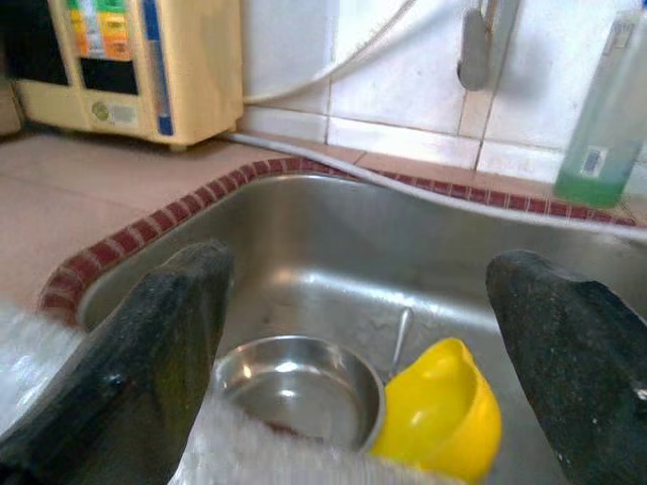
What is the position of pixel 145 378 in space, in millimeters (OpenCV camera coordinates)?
(-25, 20, 57)

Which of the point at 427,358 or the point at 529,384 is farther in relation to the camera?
the point at 427,358

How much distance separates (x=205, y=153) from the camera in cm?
45.5

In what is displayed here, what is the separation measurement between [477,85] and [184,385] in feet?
1.296

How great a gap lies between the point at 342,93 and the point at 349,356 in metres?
0.311

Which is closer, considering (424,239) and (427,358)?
(427,358)

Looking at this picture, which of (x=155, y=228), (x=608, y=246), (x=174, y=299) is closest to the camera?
(x=174, y=299)

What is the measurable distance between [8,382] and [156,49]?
12.98 inches

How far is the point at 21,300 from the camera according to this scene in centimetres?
22.1

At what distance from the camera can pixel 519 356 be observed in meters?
0.086

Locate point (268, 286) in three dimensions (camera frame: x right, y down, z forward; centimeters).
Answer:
(-5.9, 5.6, 46.2)

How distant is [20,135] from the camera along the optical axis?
46.5cm

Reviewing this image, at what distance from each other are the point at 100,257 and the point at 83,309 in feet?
0.136

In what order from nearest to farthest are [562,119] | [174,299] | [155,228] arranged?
[174,299], [155,228], [562,119]

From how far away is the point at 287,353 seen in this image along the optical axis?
367 mm

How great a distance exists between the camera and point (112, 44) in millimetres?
382

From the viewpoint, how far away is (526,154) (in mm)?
448

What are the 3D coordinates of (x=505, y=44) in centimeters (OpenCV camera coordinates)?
(18.9, -19.5, 40.5)

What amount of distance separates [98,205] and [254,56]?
28.9 centimetres

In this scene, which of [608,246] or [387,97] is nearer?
[608,246]

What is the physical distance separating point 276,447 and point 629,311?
0.099 m

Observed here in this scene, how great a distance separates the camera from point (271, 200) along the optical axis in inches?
17.44

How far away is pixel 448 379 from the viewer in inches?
12.03
